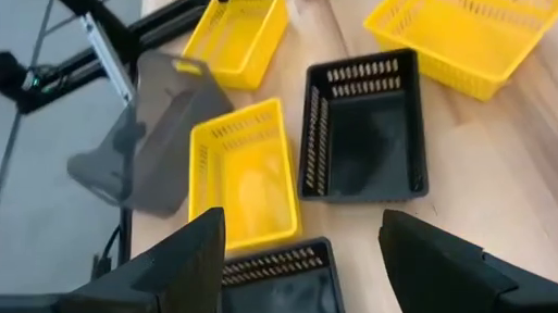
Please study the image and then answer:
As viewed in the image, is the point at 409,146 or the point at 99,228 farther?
the point at 99,228

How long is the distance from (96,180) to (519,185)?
1.557 ft

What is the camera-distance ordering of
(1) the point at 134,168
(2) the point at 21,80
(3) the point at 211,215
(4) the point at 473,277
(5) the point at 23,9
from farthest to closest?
(5) the point at 23,9
(2) the point at 21,80
(1) the point at 134,168
(3) the point at 211,215
(4) the point at 473,277

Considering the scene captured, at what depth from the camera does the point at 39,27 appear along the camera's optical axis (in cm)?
276.0

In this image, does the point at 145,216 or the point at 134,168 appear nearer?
the point at 145,216

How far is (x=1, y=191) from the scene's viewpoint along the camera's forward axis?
2068mm

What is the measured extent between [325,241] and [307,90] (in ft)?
0.534

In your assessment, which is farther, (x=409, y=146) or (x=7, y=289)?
(x=7, y=289)

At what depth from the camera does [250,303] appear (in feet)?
1.163

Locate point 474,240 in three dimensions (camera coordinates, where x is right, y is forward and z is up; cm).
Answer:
(17.0, 30.5, -7.3)

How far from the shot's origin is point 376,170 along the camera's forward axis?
36.5cm

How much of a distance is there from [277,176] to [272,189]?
16mm

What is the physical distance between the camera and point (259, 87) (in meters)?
0.483

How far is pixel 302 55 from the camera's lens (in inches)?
18.83

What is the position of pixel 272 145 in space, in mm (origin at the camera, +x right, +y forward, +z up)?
(-8, 426, 14)

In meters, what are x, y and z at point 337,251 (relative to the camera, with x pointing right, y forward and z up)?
(0.057, 0.345, -0.093)

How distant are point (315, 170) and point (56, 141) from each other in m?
2.186

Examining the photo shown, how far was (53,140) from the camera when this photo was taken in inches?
81.98

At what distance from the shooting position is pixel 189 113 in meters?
0.413

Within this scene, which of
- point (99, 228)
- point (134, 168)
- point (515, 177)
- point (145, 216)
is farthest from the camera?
point (99, 228)

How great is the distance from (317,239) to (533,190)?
0.192 metres

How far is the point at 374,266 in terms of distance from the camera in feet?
1.073

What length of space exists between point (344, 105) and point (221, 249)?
341 millimetres
